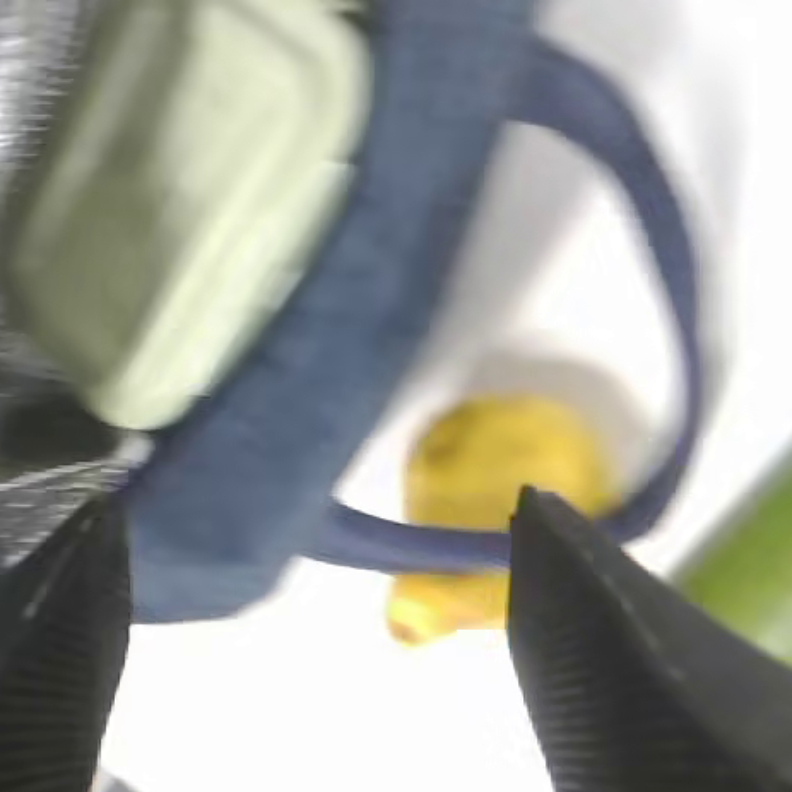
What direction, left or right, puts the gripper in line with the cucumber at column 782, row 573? right
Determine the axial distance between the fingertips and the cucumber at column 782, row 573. 8.5 cm
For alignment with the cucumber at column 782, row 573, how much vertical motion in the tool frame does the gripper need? down 7.1 cm
